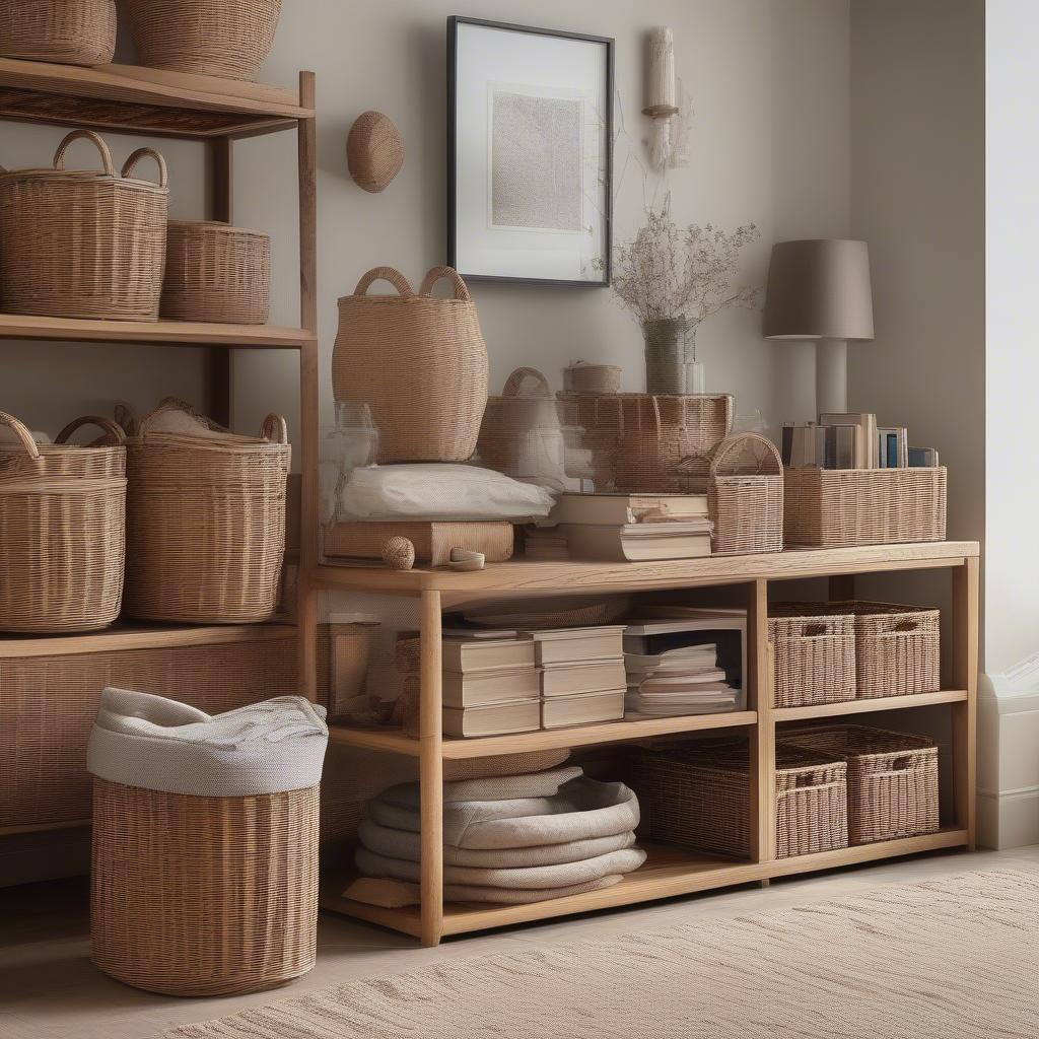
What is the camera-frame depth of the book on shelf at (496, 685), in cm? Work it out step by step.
Edges: (442, 690), (539, 685)
Physical span across the line of sight ≈ 18.9 cm
Span in pixels = √((539 − 442)² + (690 − 685)²) = 97 px
Focal length ≈ 1600 px
Depth = focal length × physical span / span in pixels = 1600 × 18.9 / 97 = 311.8 cm
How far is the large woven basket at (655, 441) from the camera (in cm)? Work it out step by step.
Edges: (563, 421), (732, 423)
Physical span across the line of sight ≈ 37.7 cm
Span in pixels = √((732 − 563)² + (423 − 421)²) = 169 px
Depth = focal length × physical span / span in pixels = 1600 × 37.7 / 169 = 356.9 cm
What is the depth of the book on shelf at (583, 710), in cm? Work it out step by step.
Edges: (540, 714), (624, 705)
Physical span across the line of sight ≈ 17.2 cm
Span in pixels = √((624 − 540)² + (714 − 705)²) = 84 px
Depth = focal length × physical span / span in pixels = 1600 × 17.2 / 84 = 327.6 cm
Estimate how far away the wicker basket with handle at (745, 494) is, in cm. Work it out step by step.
Edges: (745, 433), (745, 555)
Physical span across the line of sight ≈ 26.5 cm
Span in pixels = 555 − 433 = 122 px
Depth = focal length × physical span / span in pixels = 1600 × 26.5 / 122 = 347.5 cm
